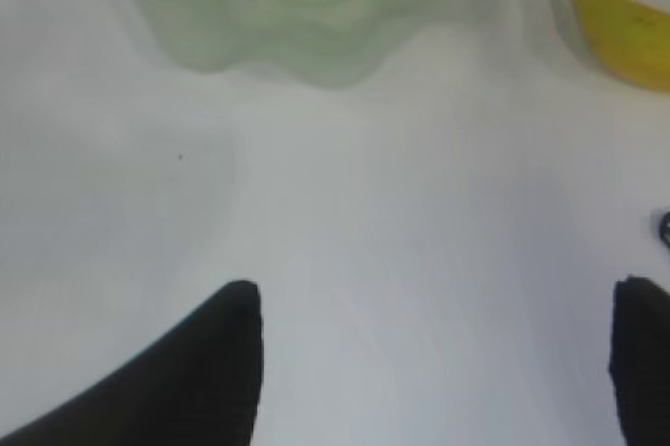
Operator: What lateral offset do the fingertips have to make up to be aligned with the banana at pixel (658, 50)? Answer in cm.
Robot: 11.2 centimeters to the right to line up with the banana at pixel (658, 50).
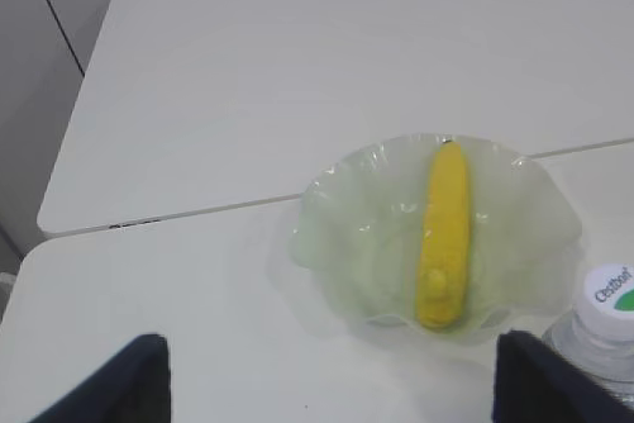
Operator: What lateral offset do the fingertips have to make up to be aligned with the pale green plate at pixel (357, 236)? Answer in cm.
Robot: 2.8 centimeters to the right to line up with the pale green plate at pixel (357, 236).
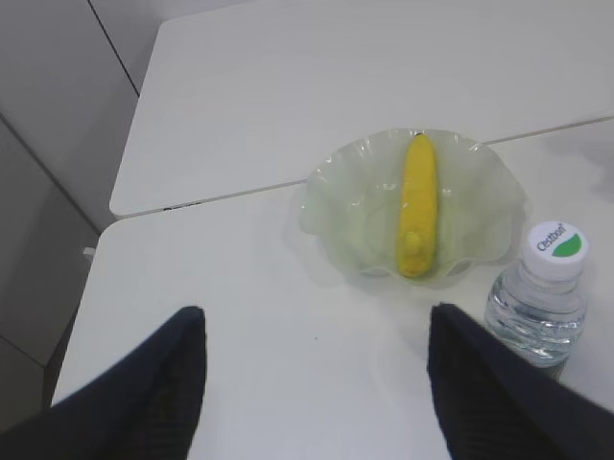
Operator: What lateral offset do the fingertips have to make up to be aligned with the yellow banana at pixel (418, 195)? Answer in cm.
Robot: 11.0 centimeters to the right to line up with the yellow banana at pixel (418, 195).
